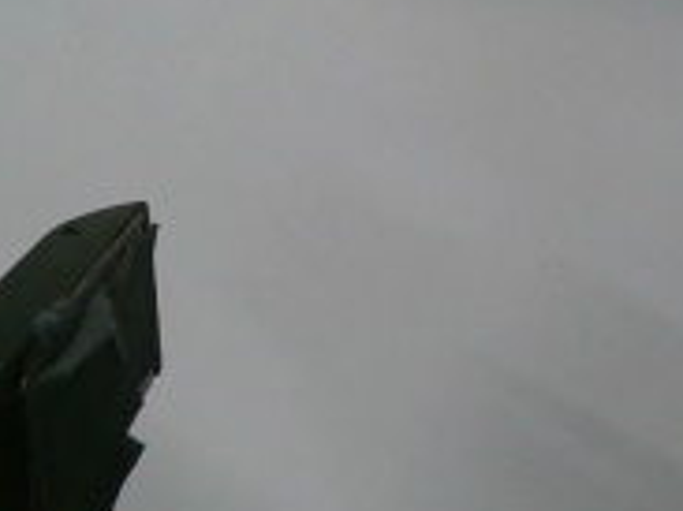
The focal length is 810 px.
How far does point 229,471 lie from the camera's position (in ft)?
0.555

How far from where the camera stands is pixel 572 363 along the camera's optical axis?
0.521 feet

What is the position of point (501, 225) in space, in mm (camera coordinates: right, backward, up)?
(35, -175, 7)

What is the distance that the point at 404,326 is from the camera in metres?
0.172

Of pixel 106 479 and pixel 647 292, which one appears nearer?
pixel 106 479

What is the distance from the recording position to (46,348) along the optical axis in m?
0.072

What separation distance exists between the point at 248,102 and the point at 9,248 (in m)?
0.072

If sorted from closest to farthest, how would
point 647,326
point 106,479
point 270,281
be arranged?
point 106,479 < point 647,326 < point 270,281

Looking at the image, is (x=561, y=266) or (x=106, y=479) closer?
(x=106, y=479)

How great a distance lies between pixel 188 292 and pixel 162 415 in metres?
0.029

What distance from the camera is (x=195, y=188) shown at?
202 mm

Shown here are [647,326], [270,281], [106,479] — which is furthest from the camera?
[270,281]

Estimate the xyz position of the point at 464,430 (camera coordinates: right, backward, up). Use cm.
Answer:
(2.4, -15.9, -3.4)

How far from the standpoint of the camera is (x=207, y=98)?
0.214m

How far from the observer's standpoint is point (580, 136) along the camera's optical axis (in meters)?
0.179

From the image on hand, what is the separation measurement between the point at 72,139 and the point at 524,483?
0.147 m

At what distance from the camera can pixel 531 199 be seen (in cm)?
17.5

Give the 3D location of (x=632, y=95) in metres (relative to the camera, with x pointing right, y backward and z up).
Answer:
(0.066, -0.179, 0.036)

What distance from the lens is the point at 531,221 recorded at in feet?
0.569

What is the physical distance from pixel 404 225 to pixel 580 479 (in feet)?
0.212
